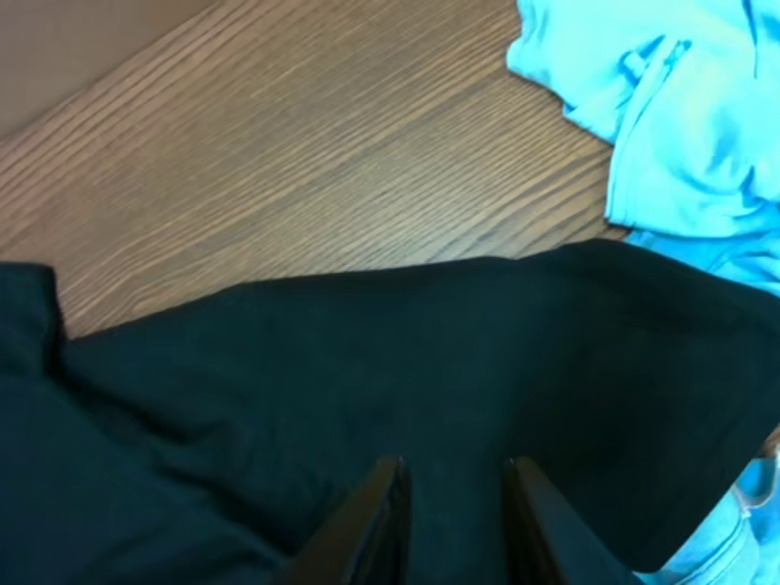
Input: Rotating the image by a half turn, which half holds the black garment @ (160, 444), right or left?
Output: right
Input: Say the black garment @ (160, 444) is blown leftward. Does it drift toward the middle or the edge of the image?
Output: the edge
